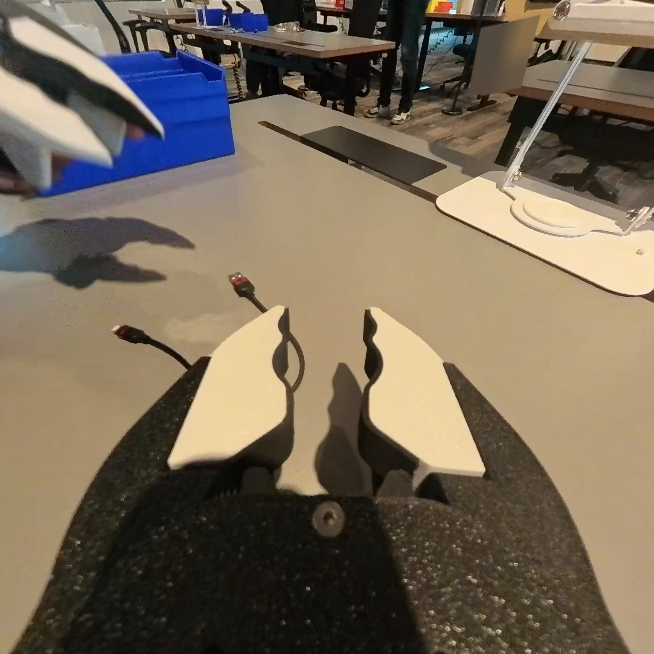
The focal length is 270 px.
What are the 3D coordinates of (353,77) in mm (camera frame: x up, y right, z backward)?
(1930, 204, -2125)

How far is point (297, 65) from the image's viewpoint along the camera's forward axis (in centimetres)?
200.1

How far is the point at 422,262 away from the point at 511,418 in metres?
0.160

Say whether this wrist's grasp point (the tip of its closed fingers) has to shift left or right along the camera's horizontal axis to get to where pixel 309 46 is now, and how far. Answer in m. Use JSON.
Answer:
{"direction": "left", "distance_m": 0.120}

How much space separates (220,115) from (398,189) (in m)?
0.280

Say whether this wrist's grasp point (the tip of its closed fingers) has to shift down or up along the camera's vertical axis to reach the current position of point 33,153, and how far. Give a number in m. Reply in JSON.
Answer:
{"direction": "up", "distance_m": 0.090}

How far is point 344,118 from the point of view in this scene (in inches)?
22.49

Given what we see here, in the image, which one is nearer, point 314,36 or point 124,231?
point 124,231

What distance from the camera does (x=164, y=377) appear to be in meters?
0.194

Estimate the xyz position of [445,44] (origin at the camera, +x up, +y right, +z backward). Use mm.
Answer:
(4327, 1810, -4196)

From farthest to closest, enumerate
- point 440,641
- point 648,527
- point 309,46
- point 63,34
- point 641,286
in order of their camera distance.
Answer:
point 309,46
point 641,286
point 63,34
point 648,527
point 440,641

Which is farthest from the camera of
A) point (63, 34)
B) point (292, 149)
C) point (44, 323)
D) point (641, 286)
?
point (292, 149)

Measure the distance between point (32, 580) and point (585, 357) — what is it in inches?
13.93

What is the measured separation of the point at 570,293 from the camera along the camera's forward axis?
0.818ft

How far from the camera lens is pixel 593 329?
0.735 feet

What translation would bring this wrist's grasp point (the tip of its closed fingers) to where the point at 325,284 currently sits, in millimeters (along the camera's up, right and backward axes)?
(29, -1, -113)

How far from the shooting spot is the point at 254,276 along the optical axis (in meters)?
0.263

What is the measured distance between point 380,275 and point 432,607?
0.246 meters

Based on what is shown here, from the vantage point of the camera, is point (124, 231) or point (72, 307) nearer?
point (72, 307)

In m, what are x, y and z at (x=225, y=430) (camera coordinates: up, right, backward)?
(-0.026, -0.025, -0.068)

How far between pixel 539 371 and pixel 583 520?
0.298 feet

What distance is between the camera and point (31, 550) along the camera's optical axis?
13.4 centimetres

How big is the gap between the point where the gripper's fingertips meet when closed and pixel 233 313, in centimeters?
11.9

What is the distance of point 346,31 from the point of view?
4.584 m

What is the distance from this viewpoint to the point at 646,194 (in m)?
2.033

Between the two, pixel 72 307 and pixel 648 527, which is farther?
pixel 72 307

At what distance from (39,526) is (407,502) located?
198 mm
